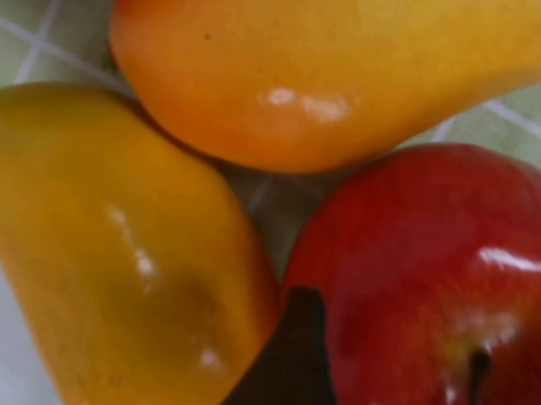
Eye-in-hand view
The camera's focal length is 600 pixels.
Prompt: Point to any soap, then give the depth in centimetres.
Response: soap not visible

